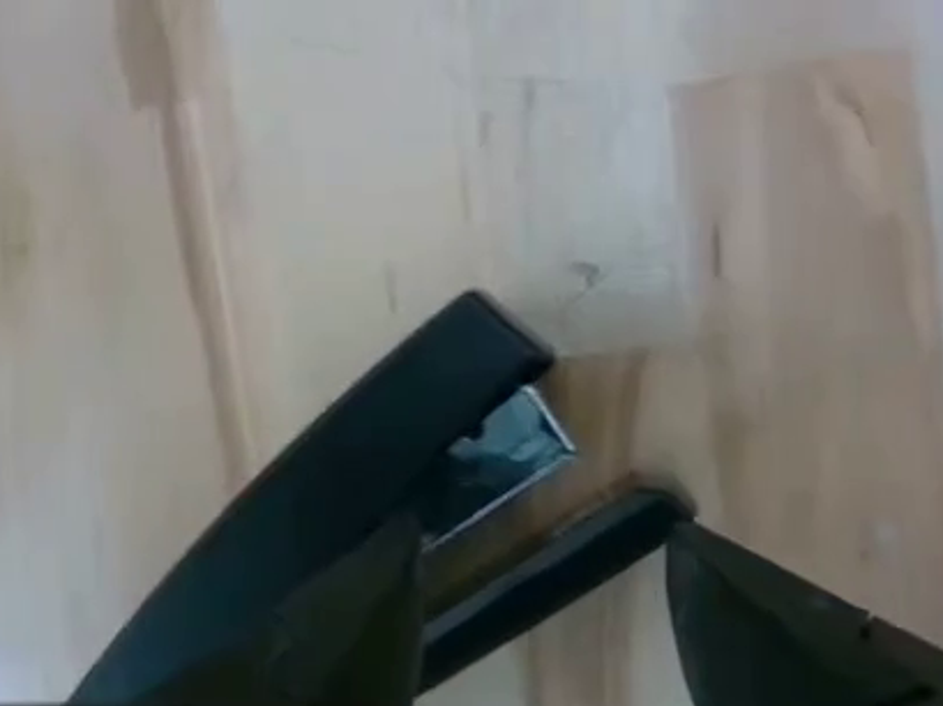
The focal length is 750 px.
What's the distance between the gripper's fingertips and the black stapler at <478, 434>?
It measures 3.9 centimetres.
